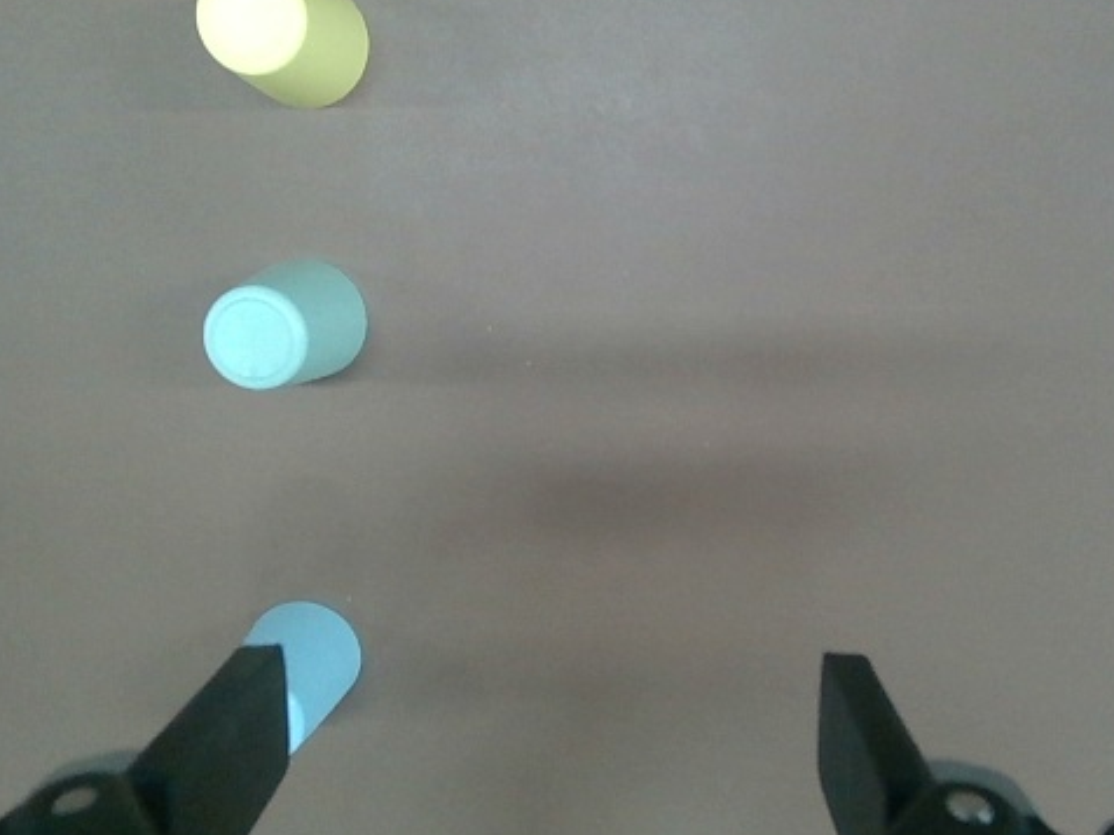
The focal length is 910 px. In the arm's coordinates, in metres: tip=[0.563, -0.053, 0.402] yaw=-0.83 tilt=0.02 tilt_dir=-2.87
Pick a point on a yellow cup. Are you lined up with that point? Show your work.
Yellow cup: at (274, 24)
Going straight down, the gripper lands at: (603, 352)
Error right in the picture ≈ -0.162 m
Error up in the picture ≈ 0.181 m
Picture right, in the arm's axes = (cos(yaw), sin(yaw)) = (cos(-0.83), sin(-0.83)) = (0.675, -0.738)
Picture up, in the arm's axes = (-sin(yaw), cos(yaw)) = (0.738, 0.675)
Move = error right × picture right + error up × picture up = -0.162 × (0.675, -0.738) + 0.181 × (0.738, 0.675) = (0.024, 0.242) m
Goal = tip + move = (0.563, -0.053) + (0.024, 0.242) = (0.587, 0.189) m
Length of the move = √(0.024² + 0.242²) = 0.243 m
Lined up (within 0.02 m)? 0.243 ≥ 0.02, so no
